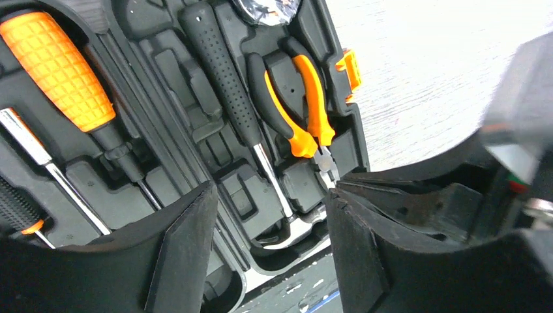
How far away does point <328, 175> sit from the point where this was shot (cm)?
That's 24.8 cm.
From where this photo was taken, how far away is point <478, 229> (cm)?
I'd estimate 11.0 cm.
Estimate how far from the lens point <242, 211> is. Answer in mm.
Its depth is about 235 mm.
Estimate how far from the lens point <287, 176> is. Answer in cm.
24.0 cm or so.
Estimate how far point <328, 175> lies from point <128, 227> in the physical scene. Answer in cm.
I'd say 18.6 cm.
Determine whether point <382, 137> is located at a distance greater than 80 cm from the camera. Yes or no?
no
